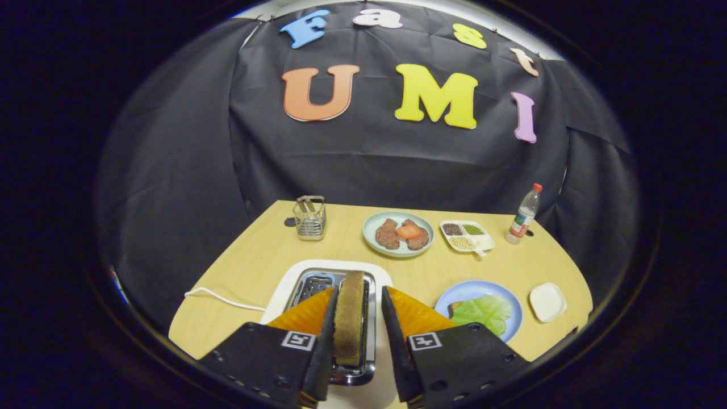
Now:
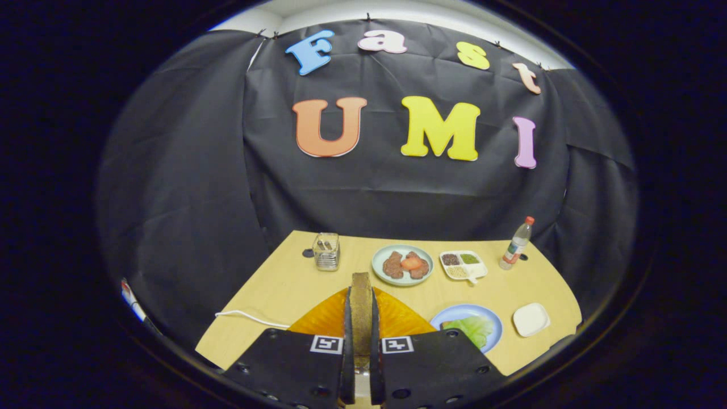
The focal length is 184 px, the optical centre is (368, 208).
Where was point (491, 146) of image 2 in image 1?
[490, 116]
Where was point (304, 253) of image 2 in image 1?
[286, 222]
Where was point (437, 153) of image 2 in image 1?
[434, 119]
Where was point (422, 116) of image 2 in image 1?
[418, 82]
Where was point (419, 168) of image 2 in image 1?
[414, 134]
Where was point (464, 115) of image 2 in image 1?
[461, 84]
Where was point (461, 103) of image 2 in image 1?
[458, 73]
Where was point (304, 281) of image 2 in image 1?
[283, 252]
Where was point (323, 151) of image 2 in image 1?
[311, 115]
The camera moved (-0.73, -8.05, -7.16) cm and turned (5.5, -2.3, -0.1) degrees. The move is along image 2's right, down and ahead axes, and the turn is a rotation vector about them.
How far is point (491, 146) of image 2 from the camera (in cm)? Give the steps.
Same point in image 1: (490, 116)
Lens distortion: too large to triangulate
Depth: about 66.0 cm
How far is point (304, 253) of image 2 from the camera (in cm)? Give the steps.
Same point in image 1: (286, 222)
Lens distortion: too large to triangulate
Depth: about 60.4 cm
